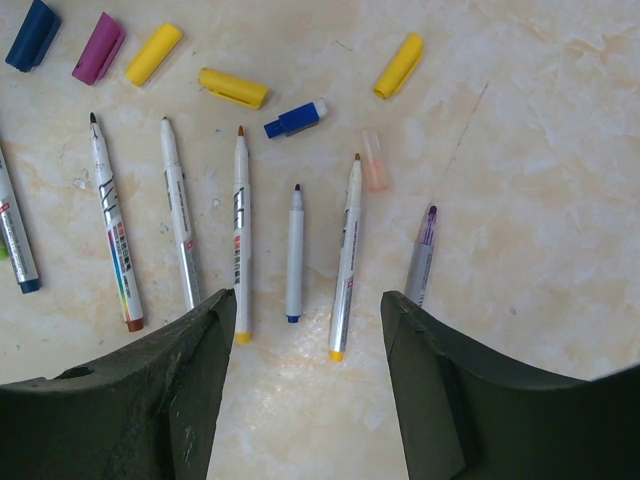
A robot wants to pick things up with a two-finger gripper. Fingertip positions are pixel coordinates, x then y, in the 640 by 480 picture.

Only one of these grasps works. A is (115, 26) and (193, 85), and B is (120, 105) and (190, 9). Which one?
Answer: B

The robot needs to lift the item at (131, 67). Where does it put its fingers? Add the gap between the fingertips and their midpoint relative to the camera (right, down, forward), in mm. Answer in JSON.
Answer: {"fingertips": [[122, 97], [187, 16]], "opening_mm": 63, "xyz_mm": [-101, -114, 237]}

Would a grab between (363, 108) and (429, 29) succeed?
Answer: Yes

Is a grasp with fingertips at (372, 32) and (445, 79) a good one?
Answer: Yes

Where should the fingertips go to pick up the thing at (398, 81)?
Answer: [[365, 128], [432, 11]]

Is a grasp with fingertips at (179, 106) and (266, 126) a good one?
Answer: No

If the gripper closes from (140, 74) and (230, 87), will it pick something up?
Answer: No

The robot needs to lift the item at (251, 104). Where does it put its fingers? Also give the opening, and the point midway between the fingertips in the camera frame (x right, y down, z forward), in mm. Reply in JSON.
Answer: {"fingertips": [[218, 130], [253, 48]], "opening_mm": 55, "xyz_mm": [-52, -95, 242]}

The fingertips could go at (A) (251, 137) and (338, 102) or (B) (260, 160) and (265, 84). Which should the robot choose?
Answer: A

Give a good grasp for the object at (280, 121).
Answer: [[285, 96], [307, 148]]

